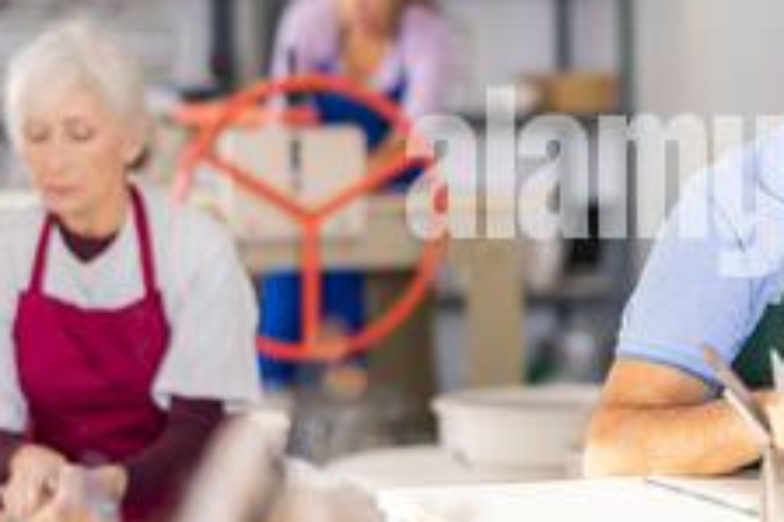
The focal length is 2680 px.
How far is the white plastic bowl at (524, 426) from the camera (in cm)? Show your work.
Edge pixels: (432, 403), (595, 402)
Real size ≈ 27.5 cm
Size in pixels = √((595 − 432)² + (403 − 402)²) = 163 px
Distance = focal length × real size / size in pixels = 2680 × 27.5 / 163 = 452.1 cm
